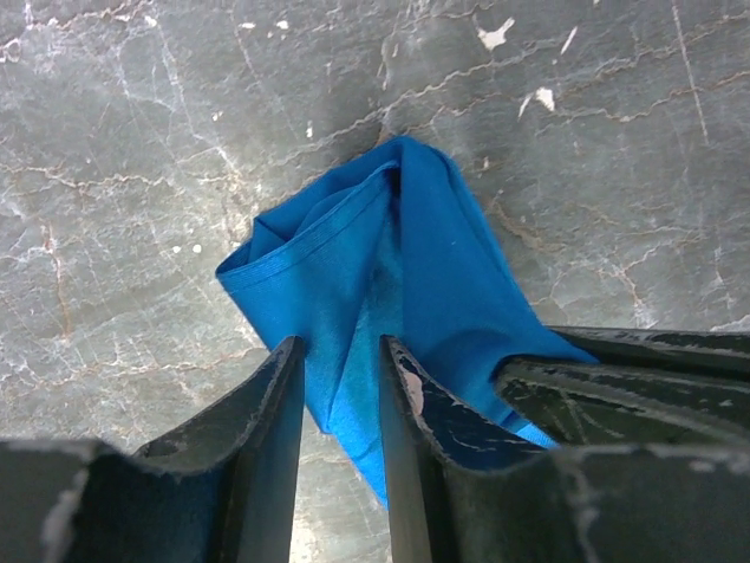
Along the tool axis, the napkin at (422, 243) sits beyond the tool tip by 0.5 inches.
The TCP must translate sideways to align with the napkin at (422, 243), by 0.9 inches right.
